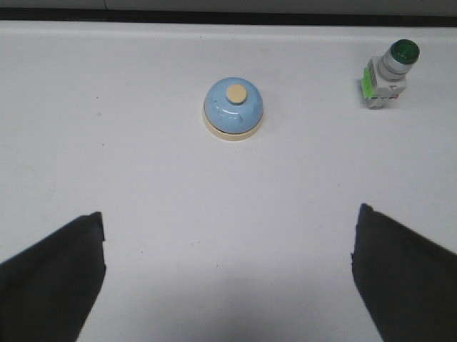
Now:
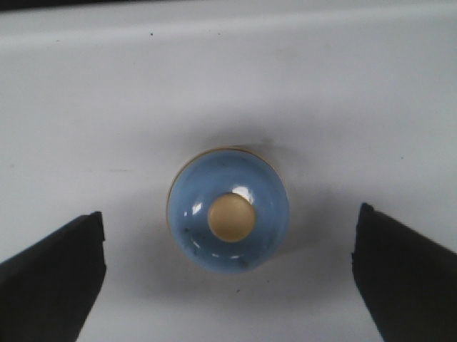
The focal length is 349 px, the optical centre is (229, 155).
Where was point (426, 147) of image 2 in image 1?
[331, 95]
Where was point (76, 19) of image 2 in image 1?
[160, 28]
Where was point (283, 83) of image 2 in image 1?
[259, 61]
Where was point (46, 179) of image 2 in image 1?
[139, 93]
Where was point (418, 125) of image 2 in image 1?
[326, 85]
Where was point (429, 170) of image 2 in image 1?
[333, 105]
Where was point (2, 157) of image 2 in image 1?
[118, 82]
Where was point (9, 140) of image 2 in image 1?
[123, 75]
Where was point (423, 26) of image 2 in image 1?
[328, 43]
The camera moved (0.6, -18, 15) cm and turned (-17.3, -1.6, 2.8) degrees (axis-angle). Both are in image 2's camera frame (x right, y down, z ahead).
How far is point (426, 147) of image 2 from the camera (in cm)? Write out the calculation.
Same point in image 1: (331, 95)
Lens distortion: small
With the camera's turn undone = (331, 95) rotated by (17.3, 1.6, -2.8) degrees = (347, -30)
Disparity in y = -30 - 147 = -177 px
Pixels from centre = -30 - 155 = -185 px
Depth = (focal length × move down - pixels from centre × move ahead) / disparity = (349 × (-18) - (-185) × 15) / (-177) = (-6282 - (-2775)) / (-177) = -3507 / (-177) = 19.8 cm
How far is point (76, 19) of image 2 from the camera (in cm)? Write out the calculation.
Same point in image 1: (160, 28)
Lens distortion: small
With the camera's turn undone = (160, 28) rotated by (17.3, 1.6, -2.8) degrees = (149, -105)
Disparity in y = -105 - 19 = -124 px
Pixels from centre = -105 - 155 = -260 px
Depth = (focal length × move down - pixels from centre × move ahead) / disparity = (349 × (-18) - (-260) × 15) / (-124) = (-6282 - (-3900)) / (-124) = -2382 / (-124) = 19.2 cm
